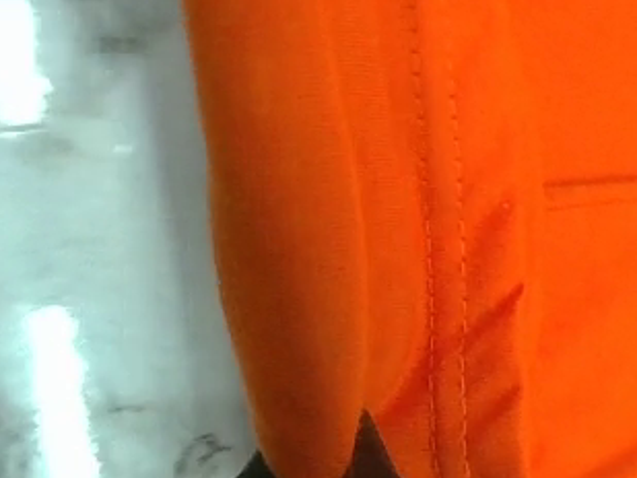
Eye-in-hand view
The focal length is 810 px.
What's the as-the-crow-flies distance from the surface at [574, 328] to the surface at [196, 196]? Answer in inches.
3.3 in
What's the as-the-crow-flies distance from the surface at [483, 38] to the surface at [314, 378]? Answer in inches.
3.0 in
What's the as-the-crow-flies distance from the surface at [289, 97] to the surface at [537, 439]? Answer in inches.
3.5 in
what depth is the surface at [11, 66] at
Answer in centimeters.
16.7 cm
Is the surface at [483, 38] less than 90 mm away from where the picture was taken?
no
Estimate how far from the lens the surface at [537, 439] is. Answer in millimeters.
167 mm
